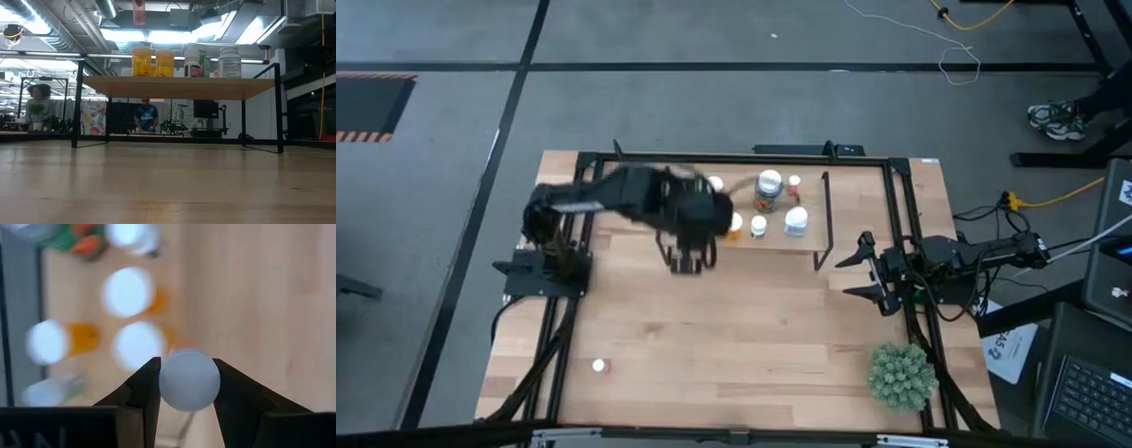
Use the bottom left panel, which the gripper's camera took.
**I'd like to know the width of the white-capped bottle at (x=189, y=380). [centimetres] A rough figure will do. Use a full sentence.**
Edge to edge, the white-capped bottle at (x=189, y=380) spans 3 centimetres.

**At what distance from the camera does the white-capped bottle at (x=189, y=380) appear in centimetres? A rough figure will do. Use a full sentence.**
The white-capped bottle at (x=189, y=380) appears at a camera distance of 9 centimetres.

